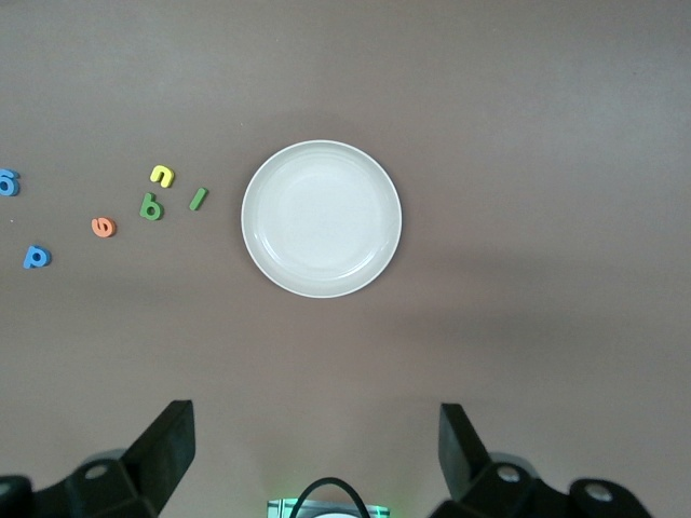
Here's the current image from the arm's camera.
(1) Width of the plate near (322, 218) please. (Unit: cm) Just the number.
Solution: 19.8
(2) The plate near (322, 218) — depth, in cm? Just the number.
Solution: 54.0
